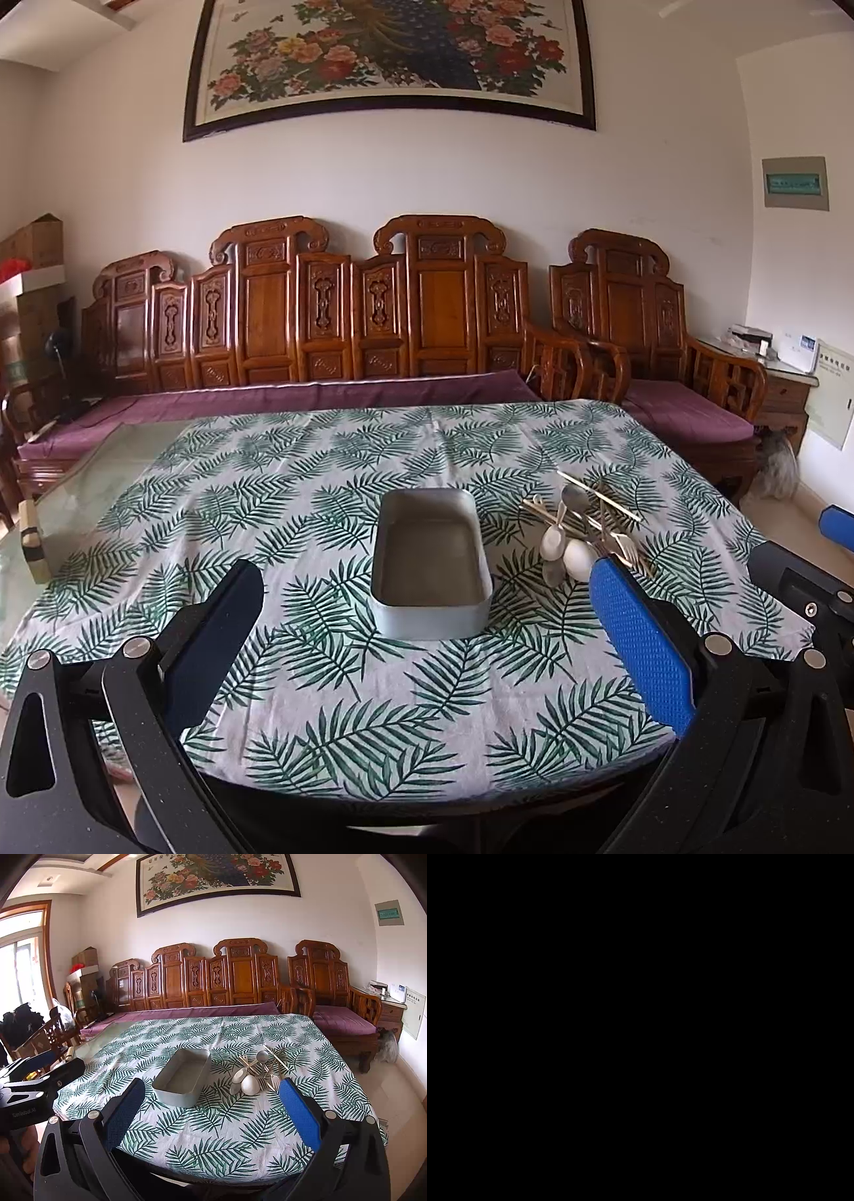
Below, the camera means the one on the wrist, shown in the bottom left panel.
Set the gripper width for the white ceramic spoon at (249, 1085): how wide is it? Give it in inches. 2.0 in
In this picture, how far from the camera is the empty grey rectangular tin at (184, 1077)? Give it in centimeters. 50.6 cm
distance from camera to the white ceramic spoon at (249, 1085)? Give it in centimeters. 41.8 cm
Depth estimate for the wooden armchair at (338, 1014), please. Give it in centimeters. 105.5 cm
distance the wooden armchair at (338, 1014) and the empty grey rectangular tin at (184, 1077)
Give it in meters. 1.293 m
